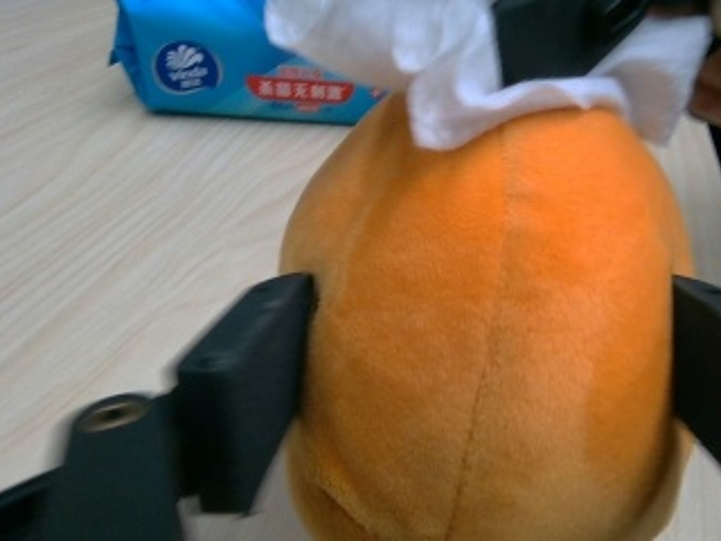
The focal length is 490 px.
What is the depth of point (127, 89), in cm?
30.8
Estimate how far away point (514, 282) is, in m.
0.069
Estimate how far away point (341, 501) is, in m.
0.073
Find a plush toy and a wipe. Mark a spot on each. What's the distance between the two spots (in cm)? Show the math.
Plush toy: pixel (492, 251), depth ≈ 7.0 cm
Wipe: pixel (411, 46), depth ≈ 8.5 cm
Offset across the image ≈ 3.9 cm
Depth offset = 8.5 - 7.0 = 1.5 cm
Distance = sqrt(offset across the image^2 + depth offset^2) = sqrt(3.9^2 + 1.5^2) = 4.2 cm
